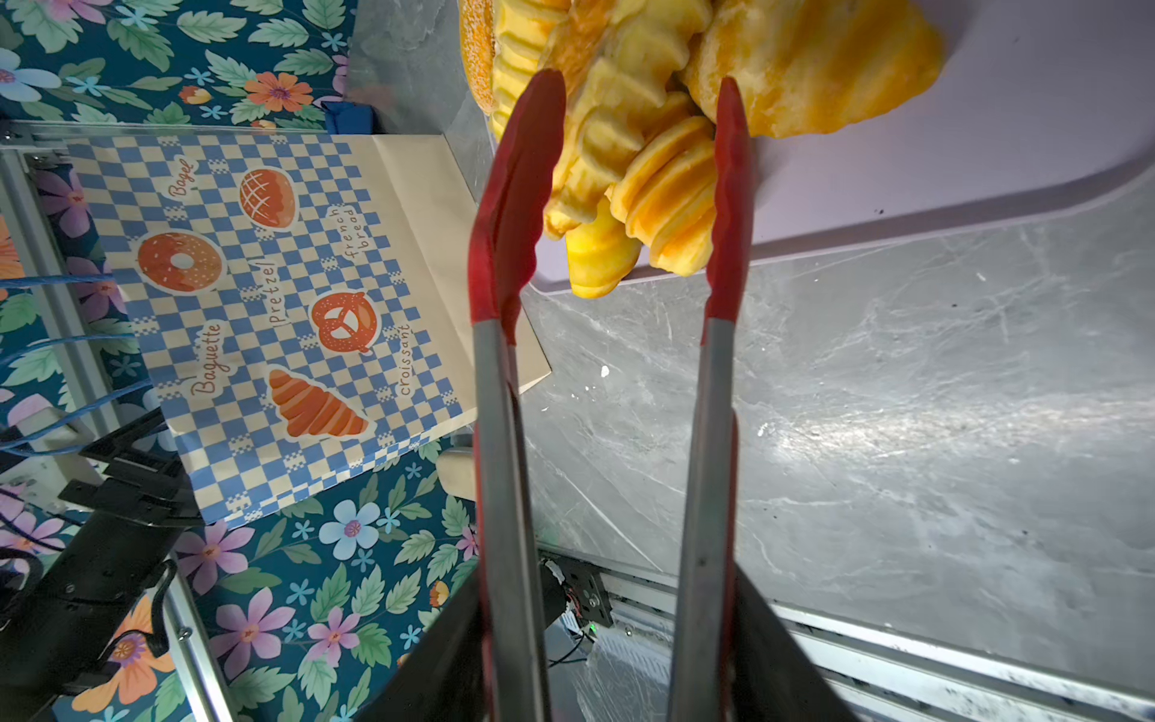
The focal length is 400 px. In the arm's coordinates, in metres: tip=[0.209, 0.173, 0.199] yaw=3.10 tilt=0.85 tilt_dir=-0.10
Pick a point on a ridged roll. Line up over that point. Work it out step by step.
Ridged roll: at (665, 187)
Spot straight below the gripper: (873, 349)
Gap right in the picture ≈ -0.091 m
Gap up in the picture ≈ 0.070 m
Picture right, in the arm's axes = (cos(yaw), sin(yaw)) = (cos(3.10), sin(3.10)) = (-0.999, 0.042)
Picture up, in the arm's axes = (-sin(yaw), cos(yaw)) = (-0.042, -0.999)
Move = gap right · picture right + gap up · picture up = -0.091 · (-0.999, 0.042) + 0.070 · (-0.042, -0.999) = (0.088, -0.074) m
Target = tip + move = (0.209, 0.173) + (0.088, -0.074) = (0.297, 0.099) m
Distance to move = √(0.088² + (-0.074)²) = 0.115 m
Lined up already (within 0.02 m)? 0.115 ≥ 0.02, so no
